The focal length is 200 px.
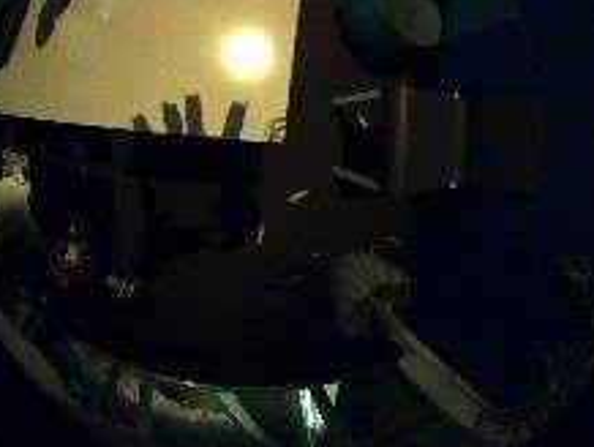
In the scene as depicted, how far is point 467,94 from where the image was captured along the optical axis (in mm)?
736

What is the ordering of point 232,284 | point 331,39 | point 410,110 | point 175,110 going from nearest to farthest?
point 175,110 → point 410,110 → point 331,39 → point 232,284

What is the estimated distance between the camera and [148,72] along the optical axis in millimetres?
165

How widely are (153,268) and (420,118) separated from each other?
4.976 feet

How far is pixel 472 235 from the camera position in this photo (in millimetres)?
1021

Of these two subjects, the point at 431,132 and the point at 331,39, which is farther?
the point at 331,39

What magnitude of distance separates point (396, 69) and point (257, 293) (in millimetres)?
1678

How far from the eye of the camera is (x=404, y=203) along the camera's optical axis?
1404 mm

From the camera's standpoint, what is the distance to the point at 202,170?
0.939 metres

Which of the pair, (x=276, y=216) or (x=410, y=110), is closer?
(x=410, y=110)

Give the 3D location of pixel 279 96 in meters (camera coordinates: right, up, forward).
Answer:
(-0.024, 0.149, 0.215)

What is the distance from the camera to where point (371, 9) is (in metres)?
0.535

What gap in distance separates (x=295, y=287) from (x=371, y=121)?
1.150 m

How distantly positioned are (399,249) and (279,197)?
1064 millimetres

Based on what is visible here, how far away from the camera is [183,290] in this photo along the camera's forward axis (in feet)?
3.924

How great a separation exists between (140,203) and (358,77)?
4.547ft

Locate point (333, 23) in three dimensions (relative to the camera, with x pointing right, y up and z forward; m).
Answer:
(0.199, 1.083, 0.754)

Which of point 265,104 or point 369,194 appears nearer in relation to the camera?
point 265,104

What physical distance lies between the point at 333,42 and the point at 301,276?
4.707 ft

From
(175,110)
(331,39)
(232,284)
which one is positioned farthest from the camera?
(232,284)

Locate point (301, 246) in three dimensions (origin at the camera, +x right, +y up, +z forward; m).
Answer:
(0.023, -0.140, 1.283)

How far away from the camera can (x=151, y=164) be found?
2.825 feet

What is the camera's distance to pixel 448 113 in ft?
2.186
